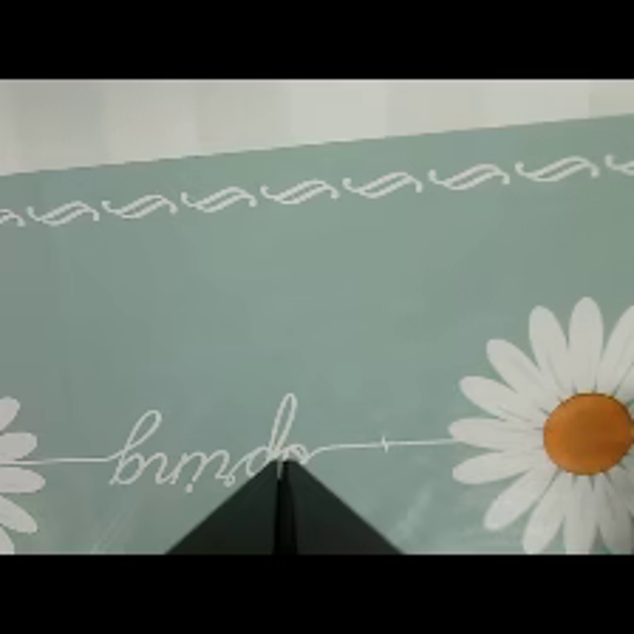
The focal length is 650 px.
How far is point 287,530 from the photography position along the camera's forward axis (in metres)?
0.179

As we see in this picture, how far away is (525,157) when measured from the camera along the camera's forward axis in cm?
26.7

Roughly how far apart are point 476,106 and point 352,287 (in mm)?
89

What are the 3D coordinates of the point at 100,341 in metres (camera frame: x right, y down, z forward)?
(-0.082, -0.006, 0.305)

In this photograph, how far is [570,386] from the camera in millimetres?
285

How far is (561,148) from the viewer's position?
0.265 m

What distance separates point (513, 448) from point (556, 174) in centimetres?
12.0

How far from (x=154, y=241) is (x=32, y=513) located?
15.2 cm

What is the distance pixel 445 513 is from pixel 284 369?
10.1 cm

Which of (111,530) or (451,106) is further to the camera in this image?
(111,530)

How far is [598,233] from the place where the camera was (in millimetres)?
270

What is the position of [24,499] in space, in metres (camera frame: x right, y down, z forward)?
(-0.127, 0.074, 0.328)

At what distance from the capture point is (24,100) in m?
0.285

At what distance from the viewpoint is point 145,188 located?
288 mm

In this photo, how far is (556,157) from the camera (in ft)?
0.874

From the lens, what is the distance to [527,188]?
0.885 ft

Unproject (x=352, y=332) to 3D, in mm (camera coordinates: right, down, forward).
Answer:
(34, -9, 291)

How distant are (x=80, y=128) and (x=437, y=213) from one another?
0.523ft

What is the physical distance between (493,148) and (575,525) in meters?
0.172
